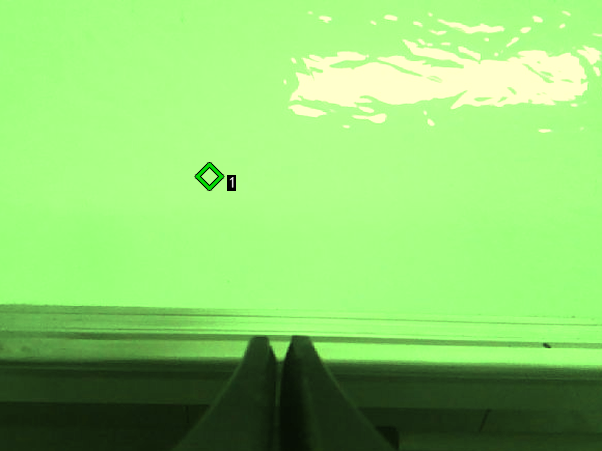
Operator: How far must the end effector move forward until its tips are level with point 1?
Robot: 9.0 centimetres.
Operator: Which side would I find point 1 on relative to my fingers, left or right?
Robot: Left.
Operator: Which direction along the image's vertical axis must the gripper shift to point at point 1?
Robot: Up.
